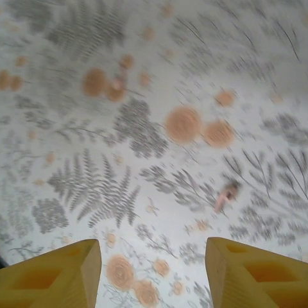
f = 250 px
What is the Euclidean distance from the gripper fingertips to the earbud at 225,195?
The earbud at 225,195 is 17.9 centimetres away.

